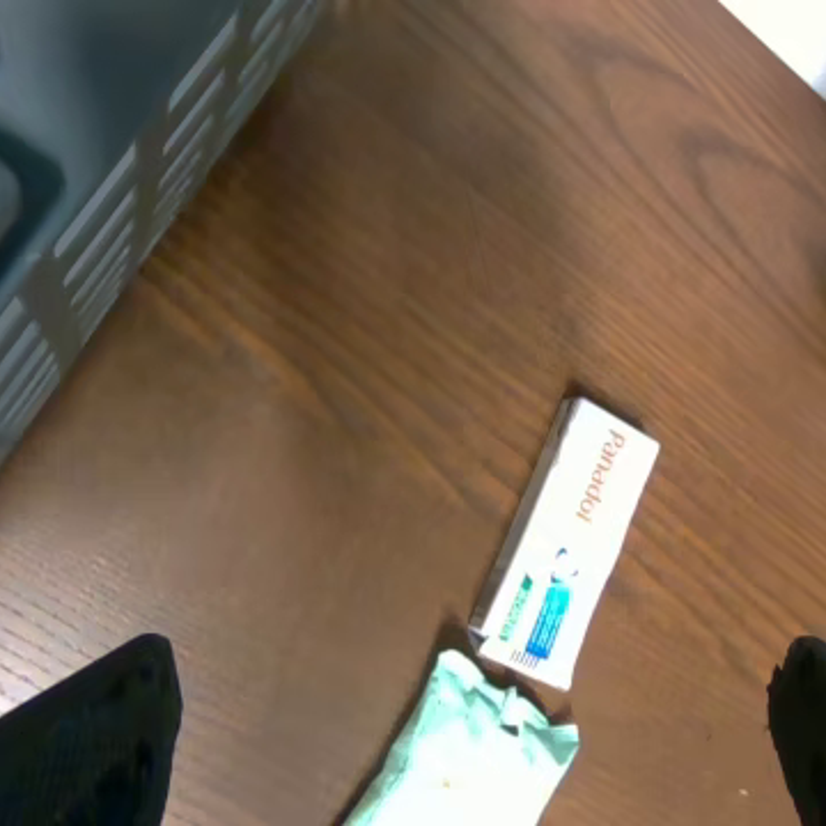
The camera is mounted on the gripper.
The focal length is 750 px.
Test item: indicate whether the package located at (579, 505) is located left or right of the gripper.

Right

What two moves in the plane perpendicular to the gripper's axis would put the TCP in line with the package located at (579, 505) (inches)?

Right: 2.1 inches, then down: 4.9 inches

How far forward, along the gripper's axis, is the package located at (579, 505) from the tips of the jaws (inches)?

9.1 inches

